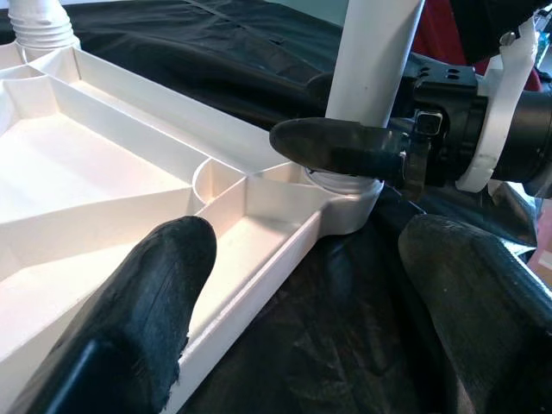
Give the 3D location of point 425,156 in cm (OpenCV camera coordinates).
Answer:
(6.9, -2.6, 16.8)

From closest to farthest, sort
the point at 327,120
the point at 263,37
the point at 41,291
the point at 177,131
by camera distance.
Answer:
the point at 41,291
the point at 327,120
the point at 177,131
the point at 263,37

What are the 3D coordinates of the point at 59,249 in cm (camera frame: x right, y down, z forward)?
(-11.1, 2.0, 17.5)

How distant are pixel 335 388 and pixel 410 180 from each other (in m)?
0.10

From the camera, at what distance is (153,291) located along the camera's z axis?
6.5cm

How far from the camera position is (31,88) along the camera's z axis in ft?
0.88

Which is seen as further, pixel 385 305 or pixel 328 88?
pixel 328 88

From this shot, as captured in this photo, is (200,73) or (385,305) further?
(200,73)

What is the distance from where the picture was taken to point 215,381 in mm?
152

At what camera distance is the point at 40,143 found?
25.2 centimetres

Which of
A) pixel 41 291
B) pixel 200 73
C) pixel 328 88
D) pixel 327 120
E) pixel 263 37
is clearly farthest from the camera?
pixel 263 37

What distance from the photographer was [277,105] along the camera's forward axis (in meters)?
0.34

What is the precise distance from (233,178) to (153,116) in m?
0.13

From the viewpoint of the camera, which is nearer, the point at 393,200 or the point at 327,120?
the point at 327,120

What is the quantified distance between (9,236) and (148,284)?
0.443 ft

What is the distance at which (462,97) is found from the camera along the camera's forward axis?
0.17 metres

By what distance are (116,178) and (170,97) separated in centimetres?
8.5

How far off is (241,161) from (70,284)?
0.14 metres

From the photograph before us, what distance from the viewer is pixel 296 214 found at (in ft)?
0.72

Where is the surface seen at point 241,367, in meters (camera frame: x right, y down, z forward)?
(-0.018, 0.071, 0.158)

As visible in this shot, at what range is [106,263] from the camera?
179mm

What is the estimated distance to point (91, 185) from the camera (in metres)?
0.23

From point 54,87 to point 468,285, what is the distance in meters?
0.31
